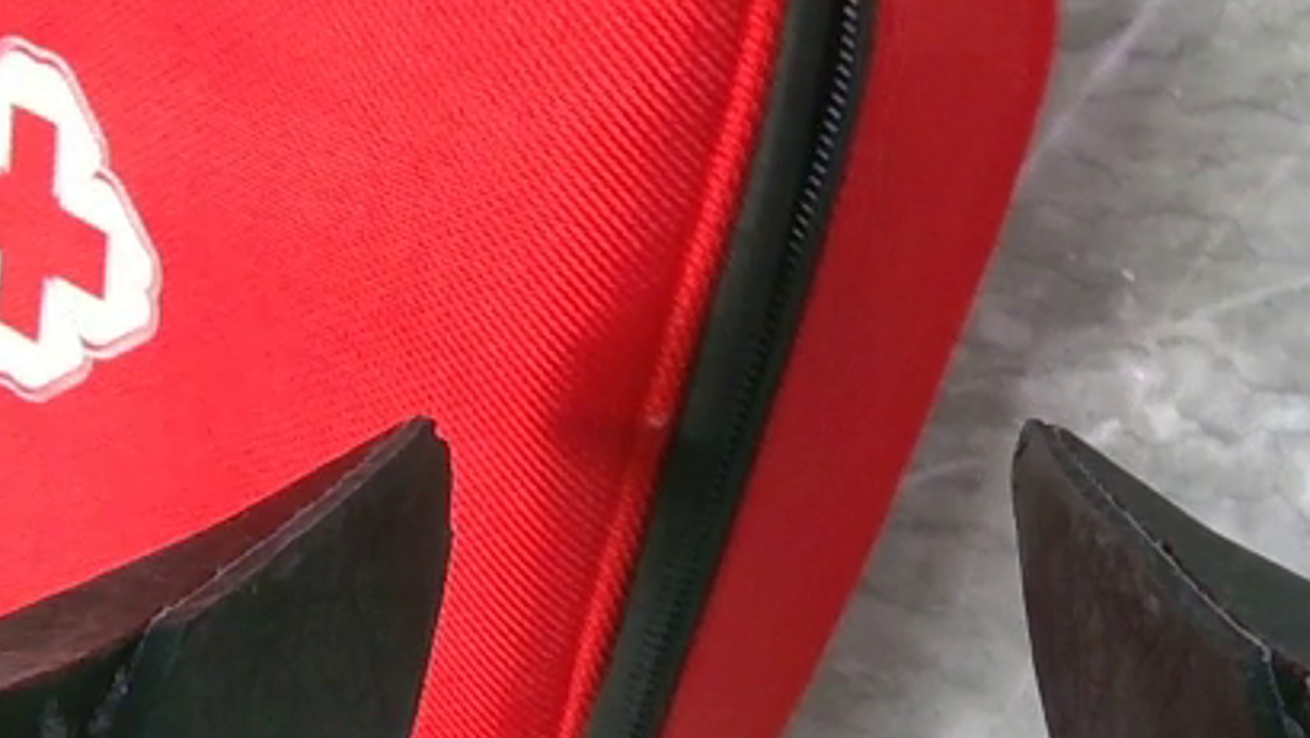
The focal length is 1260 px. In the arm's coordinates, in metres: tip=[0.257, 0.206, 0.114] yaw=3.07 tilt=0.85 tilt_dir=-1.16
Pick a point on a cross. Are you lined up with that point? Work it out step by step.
Cross: at (7, 206)
Spot straight below the gripper: (1003, 321)
Error right in the picture ≈ -0.138 m
Error up in the picture ≈ 0.024 m
Picture right, in the arm's axes = (cos(yaw), sin(yaw)) = (cos(3.07), sin(3.07)) = (-0.997, 0.072)
Picture up, in the arm's axes = (-sin(yaw), cos(yaw)) = (-0.072, -0.997)
Move = error right × picture right + error up × picture up = -0.138 × (-0.997, 0.072) + 0.024 × (-0.072, -0.997) = (0.136, -0.034) m
New position = tip + move = (0.257, 0.206) + (0.136, -0.034) = (0.393, 0.172) m
Length of the move = √(0.136² + (-0.034)²) = 0.140 m
Lined up (within 0.02 m)? 0.140 ≥ 0.02, so no
